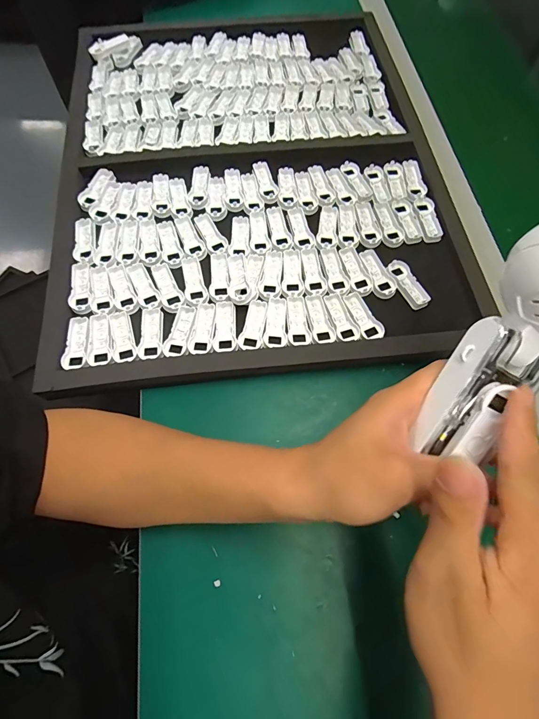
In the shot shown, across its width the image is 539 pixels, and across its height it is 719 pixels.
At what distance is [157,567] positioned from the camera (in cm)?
28.5

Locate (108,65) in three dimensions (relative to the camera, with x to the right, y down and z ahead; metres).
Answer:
(-0.218, -0.397, 0.503)

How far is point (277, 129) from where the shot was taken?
0.459m

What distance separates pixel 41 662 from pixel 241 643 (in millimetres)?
131

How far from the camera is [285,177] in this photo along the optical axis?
16.91 inches

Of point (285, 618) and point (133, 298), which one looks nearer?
point (285, 618)

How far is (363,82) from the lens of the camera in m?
0.495

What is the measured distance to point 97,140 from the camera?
17.97 inches

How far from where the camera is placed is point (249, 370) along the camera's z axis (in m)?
0.332

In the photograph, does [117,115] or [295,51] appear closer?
[117,115]

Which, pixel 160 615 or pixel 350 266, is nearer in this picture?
pixel 160 615

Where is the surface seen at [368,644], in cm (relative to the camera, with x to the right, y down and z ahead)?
(7.1, 20.5, 26.7)

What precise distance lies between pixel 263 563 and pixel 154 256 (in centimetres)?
30.5

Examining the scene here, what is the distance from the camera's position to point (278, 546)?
0.296m

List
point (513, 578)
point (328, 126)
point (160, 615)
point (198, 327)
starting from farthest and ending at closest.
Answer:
point (328, 126) → point (198, 327) → point (160, 615) → point (513, 578)

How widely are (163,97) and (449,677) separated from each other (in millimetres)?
608

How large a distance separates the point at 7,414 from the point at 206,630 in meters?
0.215

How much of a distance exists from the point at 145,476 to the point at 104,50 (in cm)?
57.3

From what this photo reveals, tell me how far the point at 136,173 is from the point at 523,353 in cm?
41.9

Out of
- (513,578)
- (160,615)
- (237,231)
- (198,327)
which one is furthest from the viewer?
(237,231)

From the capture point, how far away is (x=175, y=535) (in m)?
0.294

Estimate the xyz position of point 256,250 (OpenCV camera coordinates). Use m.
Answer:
(-0.014, -0.115, 0.390)

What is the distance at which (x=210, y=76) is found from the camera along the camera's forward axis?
19.40 inches
